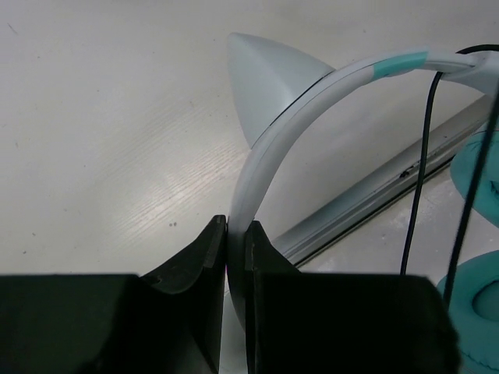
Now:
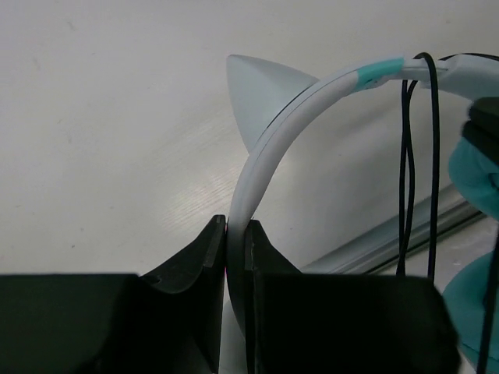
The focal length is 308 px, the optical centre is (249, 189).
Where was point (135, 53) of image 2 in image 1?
[82, 57]
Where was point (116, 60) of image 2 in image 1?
[63, 64]
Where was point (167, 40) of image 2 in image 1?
[114, 45]
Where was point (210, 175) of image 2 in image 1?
[164, 172]
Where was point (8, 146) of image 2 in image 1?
out of view
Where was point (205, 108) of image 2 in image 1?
[155, 109]
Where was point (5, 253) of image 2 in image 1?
out of view
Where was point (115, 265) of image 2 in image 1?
[71, 267]
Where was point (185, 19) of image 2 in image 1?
[132, 25]
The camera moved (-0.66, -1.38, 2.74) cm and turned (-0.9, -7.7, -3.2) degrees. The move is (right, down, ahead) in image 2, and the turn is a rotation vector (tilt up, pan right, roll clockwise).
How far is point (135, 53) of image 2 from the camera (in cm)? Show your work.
In image 1: (82, 57)
Lens distortion: small
Without the rotation = (82, 57) rotated by (0.9, 7.7, 3.2) degrees = (138, 52)
Parallax in x = 138 - 135 = 3 px, too small to triangulate
Estimated depth ~ 34.5 cm
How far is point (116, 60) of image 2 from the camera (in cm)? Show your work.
In image 1: (63, 64)
Lens distortion: small
Without the rotation = (63, 64) rotated by (0.9, 7.7, 3.2) degrees = (121, 58)
Parallax in x = 121 - 116 = 5 px, too small to triangulate
Estimated depth ~ 34.9 cm
